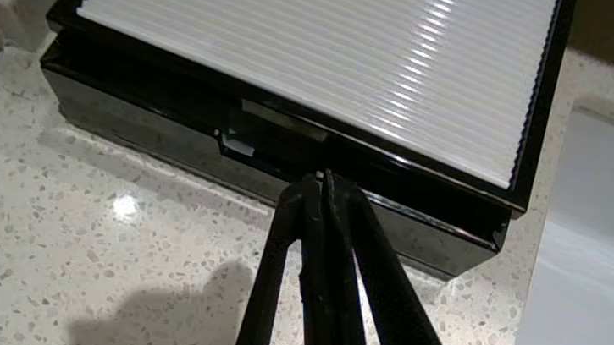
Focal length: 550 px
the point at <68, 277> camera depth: 26 cm
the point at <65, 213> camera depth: 27 cm
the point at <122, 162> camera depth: 29 cm
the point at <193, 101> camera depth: 25 cm
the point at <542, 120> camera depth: 25 cm
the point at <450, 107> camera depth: 25 cm
